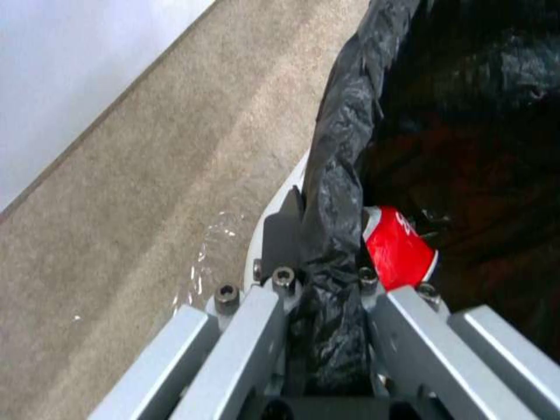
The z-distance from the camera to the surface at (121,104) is 40.8 cm.
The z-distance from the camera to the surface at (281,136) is 47.0 cm.
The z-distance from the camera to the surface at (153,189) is 38.4 cm.
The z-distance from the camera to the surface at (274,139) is 46.3 cm.
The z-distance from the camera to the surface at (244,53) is 50.4 cm.
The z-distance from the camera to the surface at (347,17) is 62.3 cm.
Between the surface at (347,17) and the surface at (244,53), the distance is 26.4 cm.
